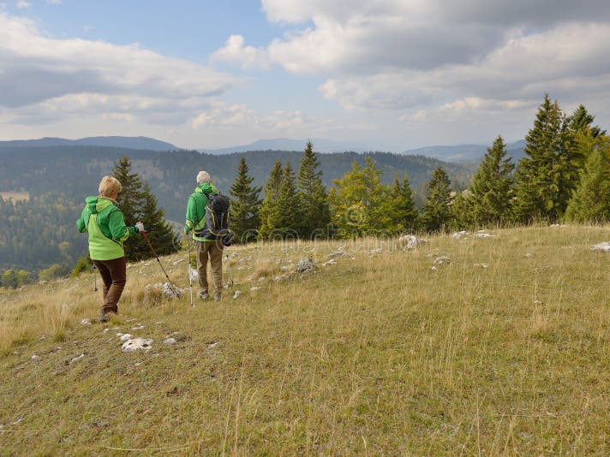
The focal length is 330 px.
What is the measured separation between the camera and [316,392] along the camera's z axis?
11.5ft

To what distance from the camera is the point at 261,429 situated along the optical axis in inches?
119

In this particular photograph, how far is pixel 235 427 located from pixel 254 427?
0.18 meters

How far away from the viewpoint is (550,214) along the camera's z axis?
35.2 m

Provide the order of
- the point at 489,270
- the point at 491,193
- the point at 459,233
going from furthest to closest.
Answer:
the point at 491,193 > the point at 459,233 > the point at 489,270

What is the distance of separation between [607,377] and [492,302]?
227cm

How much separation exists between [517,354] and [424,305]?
1.87 m

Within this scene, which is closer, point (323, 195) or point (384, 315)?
point (384, 315)

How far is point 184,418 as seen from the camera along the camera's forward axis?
3.26 m

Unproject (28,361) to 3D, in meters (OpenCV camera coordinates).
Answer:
(-4.32, 2.09, 5.18)

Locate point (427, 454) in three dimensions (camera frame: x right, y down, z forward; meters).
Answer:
(0.98, 1.81, 2.67)

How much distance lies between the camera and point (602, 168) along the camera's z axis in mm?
29321

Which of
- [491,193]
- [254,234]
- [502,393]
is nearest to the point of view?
[502,393]

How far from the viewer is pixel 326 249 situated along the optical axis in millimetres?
13963

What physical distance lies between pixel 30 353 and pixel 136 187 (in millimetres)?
33219

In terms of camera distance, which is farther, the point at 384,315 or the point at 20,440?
the point at 384,315

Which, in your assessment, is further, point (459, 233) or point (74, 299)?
point (459, 233)

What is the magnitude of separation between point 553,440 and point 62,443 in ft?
14.1

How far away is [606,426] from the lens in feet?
9.21

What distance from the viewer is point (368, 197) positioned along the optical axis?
3576cm

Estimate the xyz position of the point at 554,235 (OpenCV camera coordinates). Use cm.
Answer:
(850, 25, 1146)

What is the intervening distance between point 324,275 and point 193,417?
597cm

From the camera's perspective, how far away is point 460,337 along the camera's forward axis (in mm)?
4557
